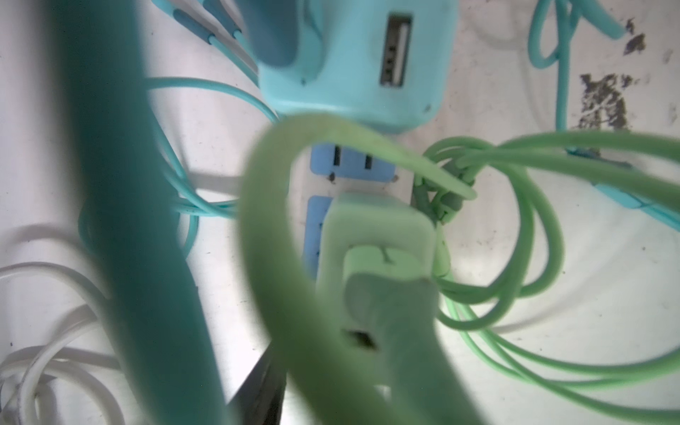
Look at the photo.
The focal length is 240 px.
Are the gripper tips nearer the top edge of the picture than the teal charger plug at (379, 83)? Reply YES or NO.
NO.
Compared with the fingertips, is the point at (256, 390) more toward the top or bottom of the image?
Bottom.
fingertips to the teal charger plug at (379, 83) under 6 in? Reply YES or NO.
YES.
